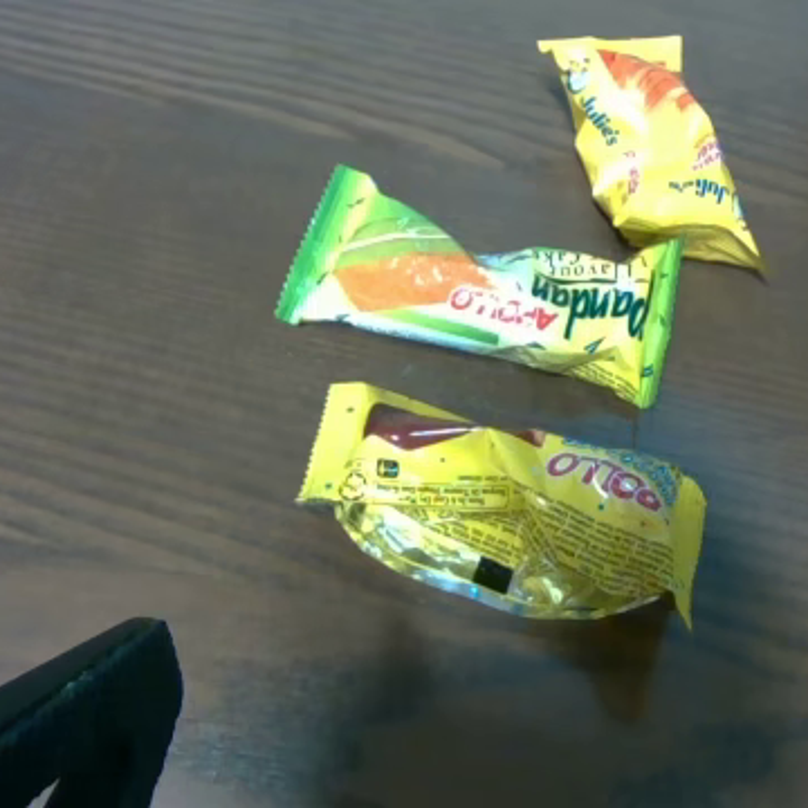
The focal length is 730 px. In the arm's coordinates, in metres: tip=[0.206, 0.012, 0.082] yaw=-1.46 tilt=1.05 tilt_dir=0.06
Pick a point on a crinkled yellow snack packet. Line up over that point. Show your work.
Crinkled yellow snack packet: pixel (542, 524)
Going straight down, the gripper lands at: (460, 764)
Offset right in the image ~ 0.017 m
Offset up in the image ~ 0.052 m
Image right, in the arm's axes = (cos(yaw), sin(yaw)) = (cos(-1.46), sin(-1.46)) = (0.111, -0.994)
Image up, in the arm's axes = (-sin(yaw), cos(yaw)) = (0.994, 0.111)
Move = offset right * image right + offset up * image up = 0.017 * (0.111, -0.994) + 0.052 * (0.994, 0.111) = (0.054, -0.011) m
New position = tip + move = (0.206, 0.012) + (0.054, -0.011) = (0.260, 0.001) m
Length of the move = sqrt(0.054**2 + (-0.011)**2) = 0.055 m
Lined up before the move (within 0.02 m)? 0.055 >= 0.02, so no
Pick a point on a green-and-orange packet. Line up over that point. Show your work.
Green-and-orange packet: pixel (557, 310)
Going straight down, the gripper lands at: (460, 764)
Offset right in the image ~ 0.023 m
Offset up in the image ~ 0.123 m
Image right, in the arm's axes = (cos(yaw), sin(yaw)) = (cos(-1.46), sin(-1.46)) = (0.111, -0.994)
Image up, in the arm's axes = (-sin(yaw), cos(yaw)) = (0.994, 0.111)
Move = offset right * image right + offset up * image up = 0.023 * (0.111, -0.994) + 0.123 * (0.994, 0.111) = (0.125, -0.009) m
New position = tip + move = (0.206, 0.012) + (0.125, -0.009) = (0.331, 0.003) m
Length of the move = sqrt(0.125**2 + (-0.009)**2) = 0.125 m
Lined up before the move (within 0.02 m)? 0.125 >= 0.02, so no
